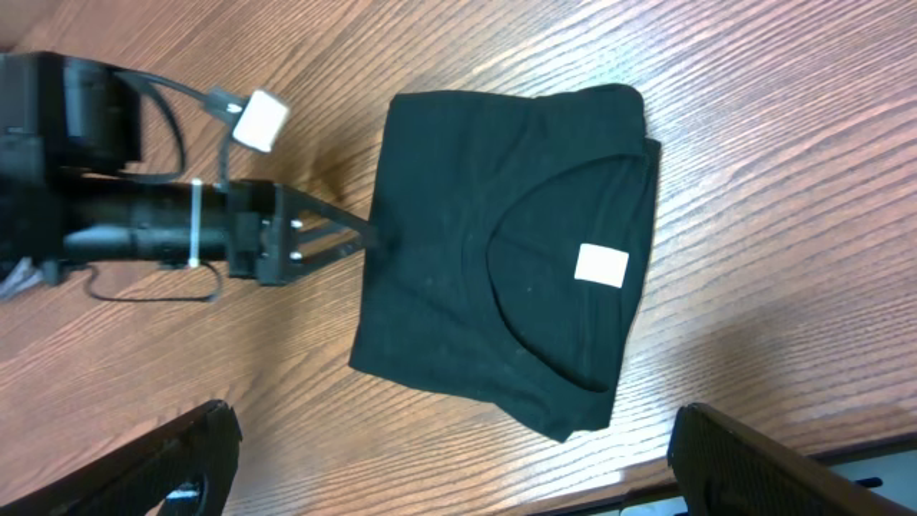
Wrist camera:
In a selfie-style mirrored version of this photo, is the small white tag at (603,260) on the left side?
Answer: Yes
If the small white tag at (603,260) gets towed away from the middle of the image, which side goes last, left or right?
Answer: Left
